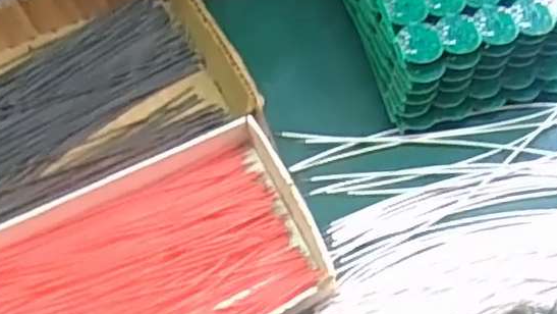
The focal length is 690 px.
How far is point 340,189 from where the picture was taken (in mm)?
330

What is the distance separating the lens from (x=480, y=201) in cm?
30.8

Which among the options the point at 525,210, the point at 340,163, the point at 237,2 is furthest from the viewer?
the point at 237,2

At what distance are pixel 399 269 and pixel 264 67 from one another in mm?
135

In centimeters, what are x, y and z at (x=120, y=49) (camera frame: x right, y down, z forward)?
(-7.8, -5.5, 37.1)

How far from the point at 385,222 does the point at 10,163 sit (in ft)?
0.583

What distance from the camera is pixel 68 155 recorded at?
0.351 m

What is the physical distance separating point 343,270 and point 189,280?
0.067 metres

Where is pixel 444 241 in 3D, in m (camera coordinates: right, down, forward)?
(0.075, 0.038, 0.304)

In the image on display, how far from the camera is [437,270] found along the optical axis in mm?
298

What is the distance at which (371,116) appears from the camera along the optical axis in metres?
0.345

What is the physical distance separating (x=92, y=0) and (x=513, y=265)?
0.832ft

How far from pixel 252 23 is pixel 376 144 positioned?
104mm

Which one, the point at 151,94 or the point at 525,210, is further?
the point at 151,94

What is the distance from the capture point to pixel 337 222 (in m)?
0.320

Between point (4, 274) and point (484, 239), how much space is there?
211mm

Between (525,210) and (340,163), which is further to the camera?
(340,163)

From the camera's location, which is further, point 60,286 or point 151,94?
point 151,94

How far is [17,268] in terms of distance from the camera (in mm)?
326

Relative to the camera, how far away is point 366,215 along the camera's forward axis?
1.051ft

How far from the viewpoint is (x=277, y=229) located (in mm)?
317

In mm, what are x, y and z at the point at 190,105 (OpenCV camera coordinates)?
(-42, -25, 353)

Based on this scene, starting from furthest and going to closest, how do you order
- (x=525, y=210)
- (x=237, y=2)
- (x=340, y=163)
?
(x=237, y=2)
(x=340, y=163)
(x=525, y=210)
